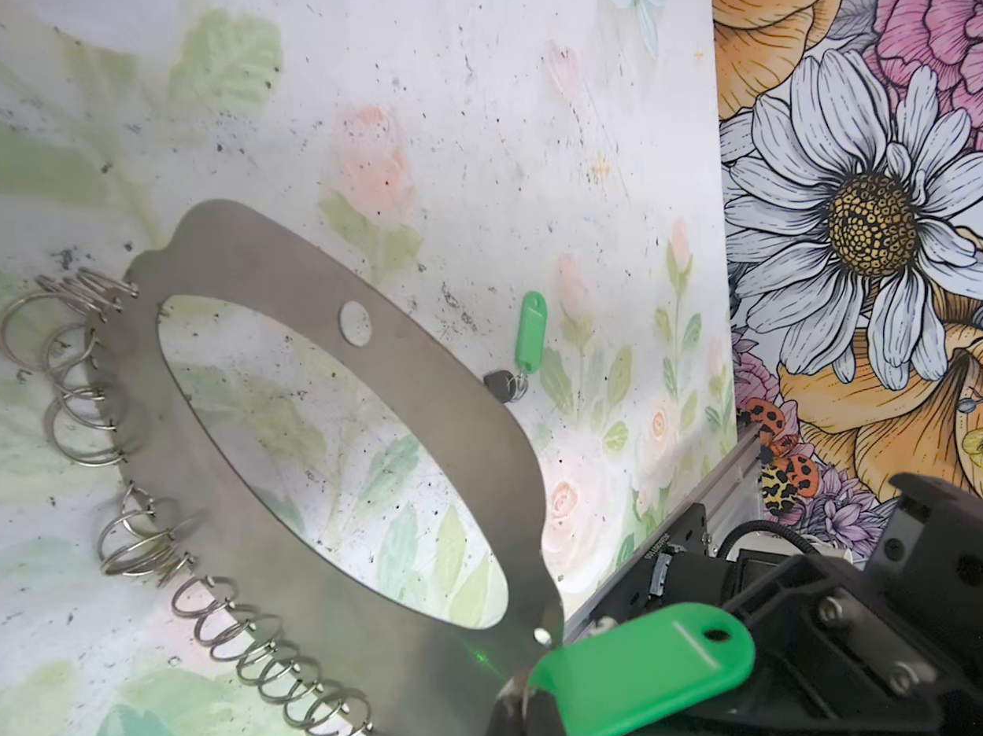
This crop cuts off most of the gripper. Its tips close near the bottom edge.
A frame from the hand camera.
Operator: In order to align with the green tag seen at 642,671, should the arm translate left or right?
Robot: Right.
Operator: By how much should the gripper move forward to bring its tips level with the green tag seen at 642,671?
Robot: Approximately 1.3cm.
